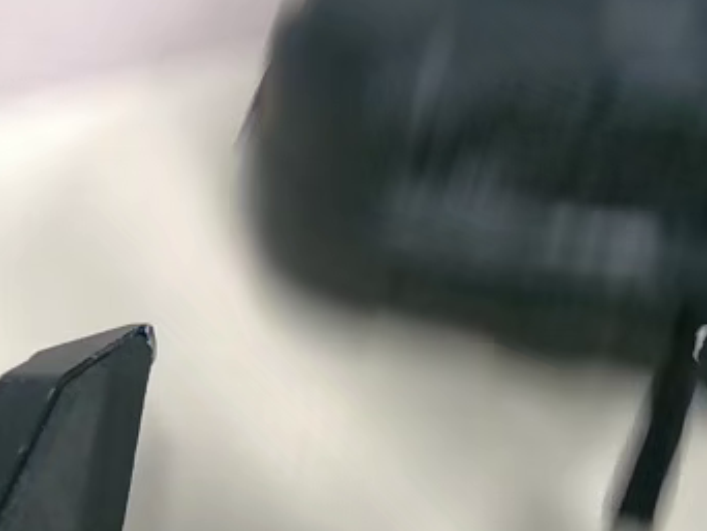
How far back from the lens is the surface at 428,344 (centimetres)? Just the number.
15.9
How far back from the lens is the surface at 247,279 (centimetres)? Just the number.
16.5
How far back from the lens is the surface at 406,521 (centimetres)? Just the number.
13.2
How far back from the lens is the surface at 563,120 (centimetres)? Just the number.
12.8
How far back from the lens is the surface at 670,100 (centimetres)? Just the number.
12.6
